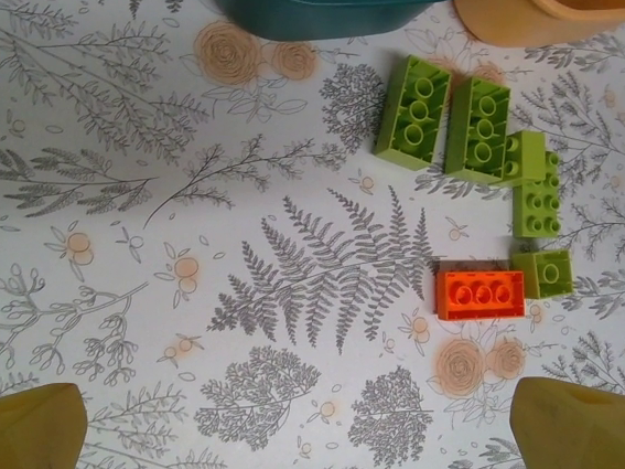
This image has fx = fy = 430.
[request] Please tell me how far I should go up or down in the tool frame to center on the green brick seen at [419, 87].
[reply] 1.6 inches up.
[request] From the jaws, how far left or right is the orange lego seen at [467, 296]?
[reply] 4.6 inches right to line up with the orange lego seen at [467, 296].
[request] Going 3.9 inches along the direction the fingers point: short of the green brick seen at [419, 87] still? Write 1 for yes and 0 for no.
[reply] 1
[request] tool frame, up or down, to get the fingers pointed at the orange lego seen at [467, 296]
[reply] In the end effector's frame, the vertical direction toward the orange lego seen at [467, 296] is down.
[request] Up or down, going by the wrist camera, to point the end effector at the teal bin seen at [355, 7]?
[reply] Up.
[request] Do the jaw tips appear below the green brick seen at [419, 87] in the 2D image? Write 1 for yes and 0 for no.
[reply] 1.
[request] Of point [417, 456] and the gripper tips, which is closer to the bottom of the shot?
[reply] Point [417, 456] is nearer the bottom of the shot than the gripper tips.
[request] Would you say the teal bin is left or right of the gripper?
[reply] Right.
